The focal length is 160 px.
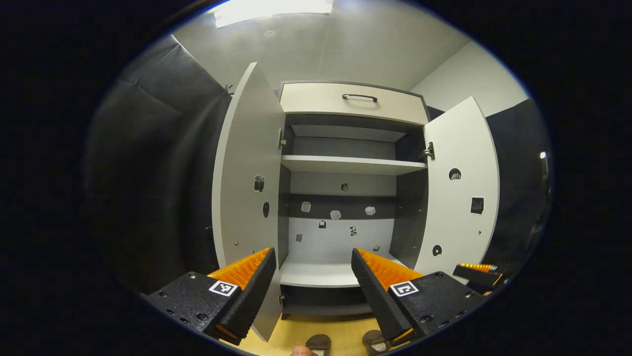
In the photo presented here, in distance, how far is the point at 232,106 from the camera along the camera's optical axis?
182mm

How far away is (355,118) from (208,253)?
0.900 m

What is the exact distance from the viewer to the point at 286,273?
448mm

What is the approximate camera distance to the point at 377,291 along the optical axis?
70 mm

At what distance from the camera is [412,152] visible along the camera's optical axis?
19.97 inches

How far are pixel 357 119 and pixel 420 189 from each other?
0.334 m

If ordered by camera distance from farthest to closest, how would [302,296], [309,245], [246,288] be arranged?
[309,245] → [302,296] → [246,288]

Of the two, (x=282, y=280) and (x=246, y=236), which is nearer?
(x=246, y=236)

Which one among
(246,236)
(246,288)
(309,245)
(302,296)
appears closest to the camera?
(246,288)

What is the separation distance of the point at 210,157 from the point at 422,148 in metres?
0.941

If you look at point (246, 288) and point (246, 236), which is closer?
point (246, 288)

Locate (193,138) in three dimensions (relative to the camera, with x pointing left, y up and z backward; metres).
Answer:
(0.556, 0.214, -0.533)

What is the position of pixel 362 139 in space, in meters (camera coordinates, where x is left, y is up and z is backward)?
(-0.203, 0.201, -0.646)

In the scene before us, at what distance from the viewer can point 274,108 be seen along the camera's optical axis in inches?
13.93

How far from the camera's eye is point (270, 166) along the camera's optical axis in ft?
1.201

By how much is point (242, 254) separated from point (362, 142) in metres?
0.640

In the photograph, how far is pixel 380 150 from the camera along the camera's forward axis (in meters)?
0.652

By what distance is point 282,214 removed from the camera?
522 mm

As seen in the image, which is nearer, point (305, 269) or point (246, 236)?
point (246, 236)

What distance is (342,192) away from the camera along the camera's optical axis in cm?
63.3

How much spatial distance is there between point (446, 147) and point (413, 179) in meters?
0.203

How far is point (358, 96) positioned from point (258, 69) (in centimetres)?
34.5

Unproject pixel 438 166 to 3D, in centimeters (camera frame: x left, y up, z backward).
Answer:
(-35.0, 4.4, -35.1)
